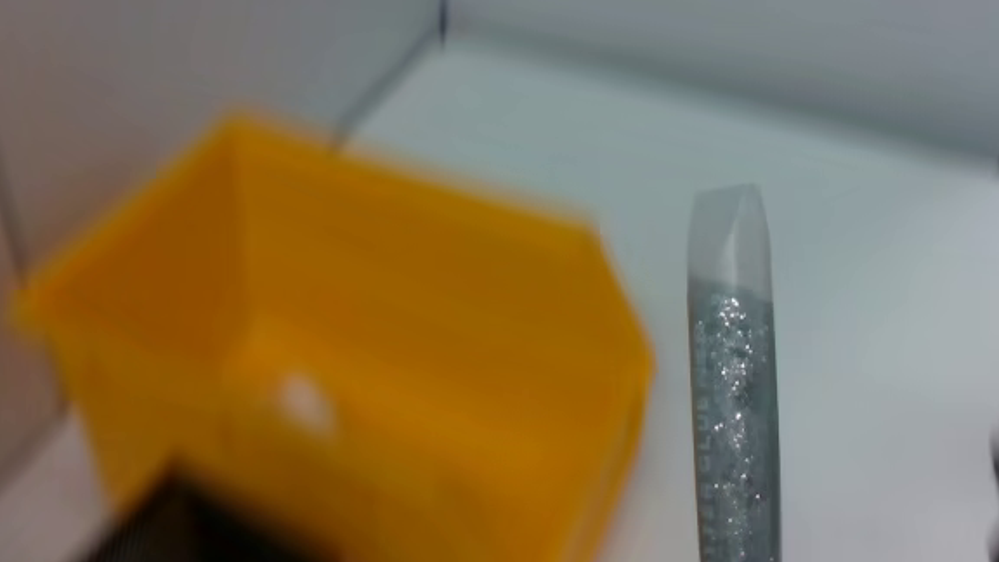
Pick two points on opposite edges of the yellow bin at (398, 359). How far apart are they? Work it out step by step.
Actual span ~ 24.3 cm
Edges: (34, 276), (640, 425)
Apparent span = sqrt((640 - 34)**2 + (425 - 276)**2) = 624 px
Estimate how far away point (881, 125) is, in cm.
73.4
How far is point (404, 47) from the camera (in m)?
0.737
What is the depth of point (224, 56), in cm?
54.5
